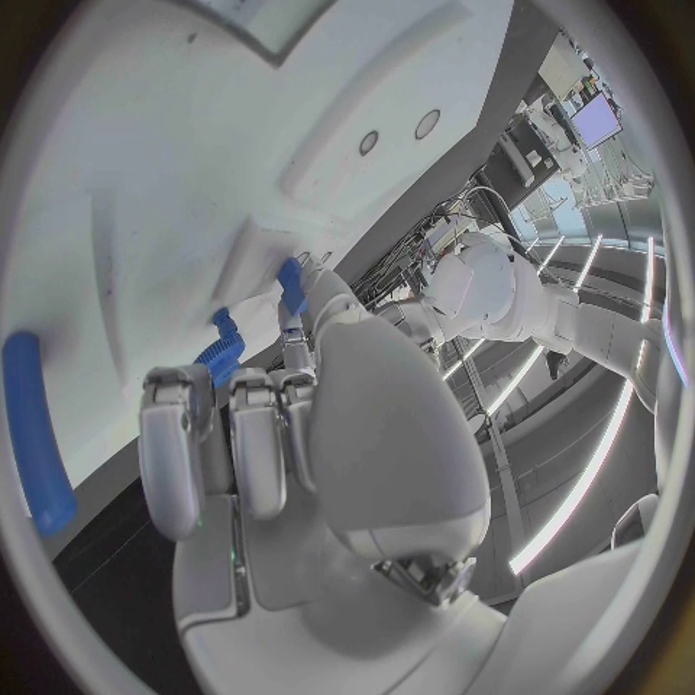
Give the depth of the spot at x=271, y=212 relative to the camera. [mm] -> Estimated at 83 millimeters.
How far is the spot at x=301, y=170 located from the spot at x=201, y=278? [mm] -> I get 65 millimeters.
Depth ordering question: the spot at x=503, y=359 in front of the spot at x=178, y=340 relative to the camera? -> No.
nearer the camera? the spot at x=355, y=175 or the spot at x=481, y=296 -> The spot at x=355, y=175.
